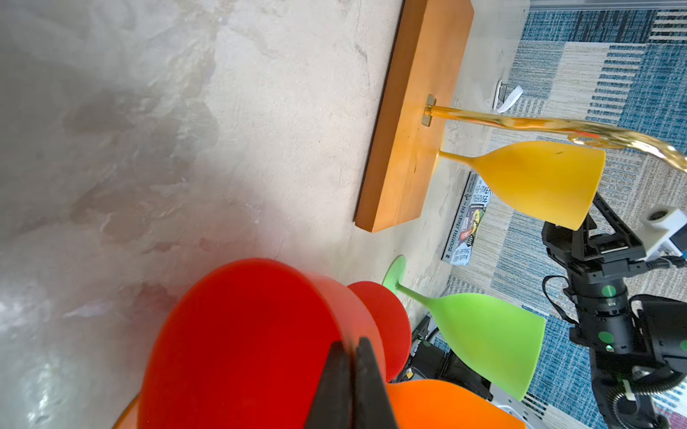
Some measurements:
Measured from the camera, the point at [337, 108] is 0.186 m away.
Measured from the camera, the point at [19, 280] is 0.091 m away.
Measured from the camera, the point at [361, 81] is 0.198 m away.
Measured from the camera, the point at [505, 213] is 0.777 m away.
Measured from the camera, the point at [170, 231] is 0.124 m away.
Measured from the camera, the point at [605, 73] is 0.626 m away.
